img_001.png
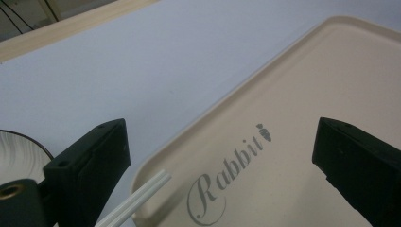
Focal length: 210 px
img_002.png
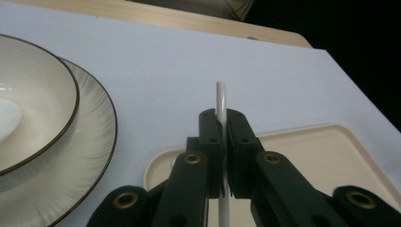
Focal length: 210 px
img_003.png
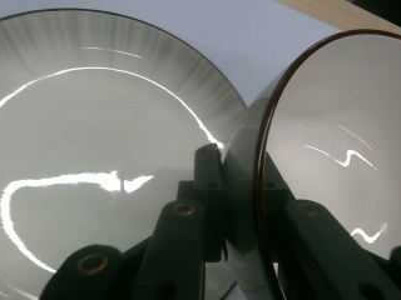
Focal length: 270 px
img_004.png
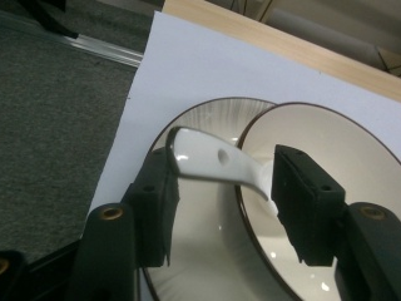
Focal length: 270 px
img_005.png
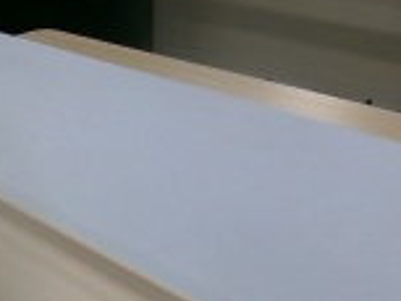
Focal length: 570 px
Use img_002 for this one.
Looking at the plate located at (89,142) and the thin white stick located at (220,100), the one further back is the plate.
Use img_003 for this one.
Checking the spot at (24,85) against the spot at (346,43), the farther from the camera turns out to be the spot at (24,85).
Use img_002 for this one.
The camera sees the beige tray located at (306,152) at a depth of 31 centimeters.
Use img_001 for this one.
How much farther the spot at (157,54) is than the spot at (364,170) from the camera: 19 centimeters.
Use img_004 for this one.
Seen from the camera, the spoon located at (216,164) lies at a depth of 10 centimeters.
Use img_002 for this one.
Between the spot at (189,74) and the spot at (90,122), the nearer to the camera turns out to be the spot at (90,122).
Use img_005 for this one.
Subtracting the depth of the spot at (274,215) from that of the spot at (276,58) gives 137 centimeters.
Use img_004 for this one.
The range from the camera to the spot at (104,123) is 98 centimeters.
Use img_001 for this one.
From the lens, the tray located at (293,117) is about 20 centimeters away.
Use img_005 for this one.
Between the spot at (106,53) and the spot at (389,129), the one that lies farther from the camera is the spot at (106,53).
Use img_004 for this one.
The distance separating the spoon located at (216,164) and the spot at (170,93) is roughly 14 centimeters.
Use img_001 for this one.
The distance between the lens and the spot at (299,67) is 24 centimeters.
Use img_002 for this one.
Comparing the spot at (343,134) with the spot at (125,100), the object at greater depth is the spot at (343,134).
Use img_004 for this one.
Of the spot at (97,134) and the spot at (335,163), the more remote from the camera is the spot at (97,134).
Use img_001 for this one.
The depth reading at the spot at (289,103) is 21 centimeters.
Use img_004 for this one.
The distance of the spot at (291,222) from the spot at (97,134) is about 95 centimeters.
